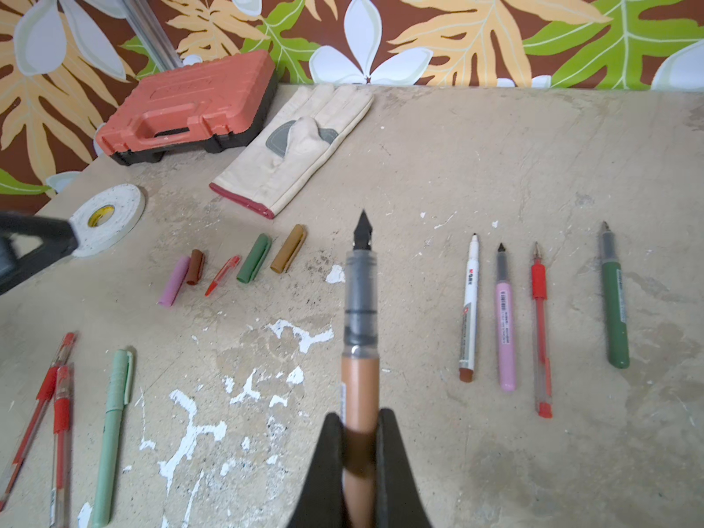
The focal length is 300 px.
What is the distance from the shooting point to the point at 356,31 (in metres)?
0.47

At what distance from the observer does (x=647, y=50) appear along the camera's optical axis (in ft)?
1.15

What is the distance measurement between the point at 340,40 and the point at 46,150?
54.5 cm

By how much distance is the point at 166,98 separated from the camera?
1.568 feet

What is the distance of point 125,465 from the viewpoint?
0.25 m

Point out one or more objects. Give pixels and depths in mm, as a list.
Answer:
- worn beige table (524, 159): 331 mm

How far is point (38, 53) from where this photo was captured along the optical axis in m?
0.49

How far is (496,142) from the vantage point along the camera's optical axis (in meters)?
0.35

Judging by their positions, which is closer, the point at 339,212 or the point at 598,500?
the point at 598,500

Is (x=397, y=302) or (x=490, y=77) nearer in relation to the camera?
(x=397, y=302)

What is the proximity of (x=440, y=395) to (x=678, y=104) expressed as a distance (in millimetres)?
403

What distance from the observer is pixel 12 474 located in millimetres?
259

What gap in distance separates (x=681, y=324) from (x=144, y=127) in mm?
660

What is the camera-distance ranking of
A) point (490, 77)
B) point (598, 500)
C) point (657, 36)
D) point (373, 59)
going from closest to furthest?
1. point (598, 500)
2. point (657, 36)
3. point (490, 77)
4. point (373, 59)

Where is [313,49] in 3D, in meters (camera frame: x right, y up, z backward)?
(-0.067, 0.350, -0.517)

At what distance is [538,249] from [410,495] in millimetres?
265

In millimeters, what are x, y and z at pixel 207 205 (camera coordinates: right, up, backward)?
(-197, 74, -404)

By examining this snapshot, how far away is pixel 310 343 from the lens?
0.881ft
